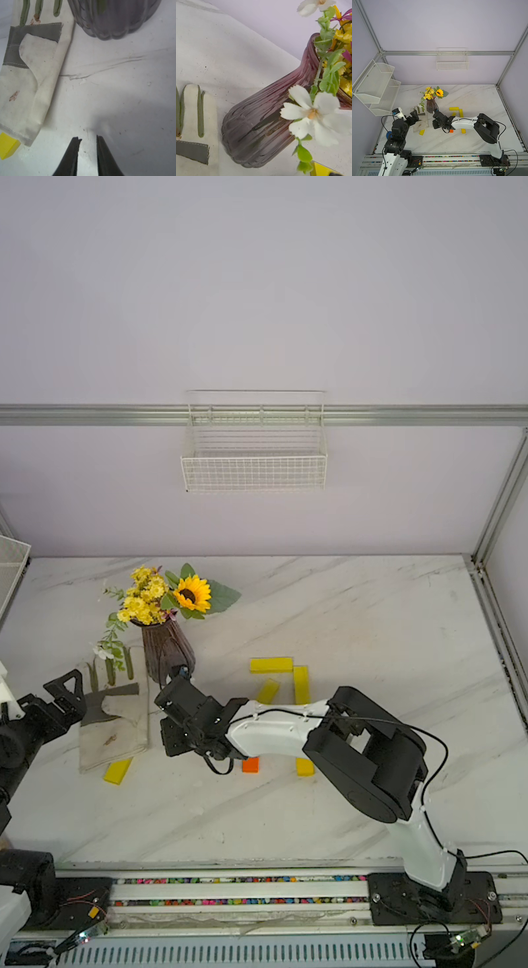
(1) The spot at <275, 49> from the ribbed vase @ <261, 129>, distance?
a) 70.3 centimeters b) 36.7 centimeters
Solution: b
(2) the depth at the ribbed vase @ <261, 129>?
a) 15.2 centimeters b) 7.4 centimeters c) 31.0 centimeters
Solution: c
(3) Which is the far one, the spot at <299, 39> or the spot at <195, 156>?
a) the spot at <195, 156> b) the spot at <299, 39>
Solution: b
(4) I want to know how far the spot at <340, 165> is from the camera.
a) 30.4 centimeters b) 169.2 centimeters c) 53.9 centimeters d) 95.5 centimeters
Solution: c
